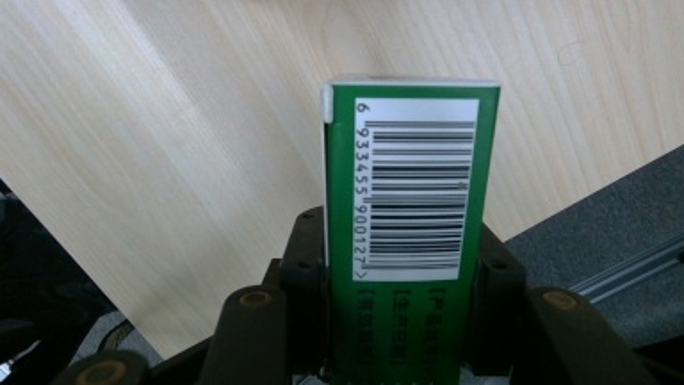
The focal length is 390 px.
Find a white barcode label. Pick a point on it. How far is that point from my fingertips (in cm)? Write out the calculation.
Where the fingertips would meet: at (380, 236), depth ≈ 11.2 cm
White barcode label: at (415, 132), depth ≈ 6.8 cm
Ahead = object depth - fingertip depth = 6.8 - 11.2 = -4.4 cm
Right of the fingertips ≈ 0.3 cm
Down from the fingertips ≈ -2.1 cm
Total distance = √(ahead² + right² + down²) = √((-4.4)² + 0.3² + (-2.1)²) = 4.9 cm
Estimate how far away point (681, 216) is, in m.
1.030
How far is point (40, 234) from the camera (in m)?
0.364
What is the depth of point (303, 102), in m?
0.268
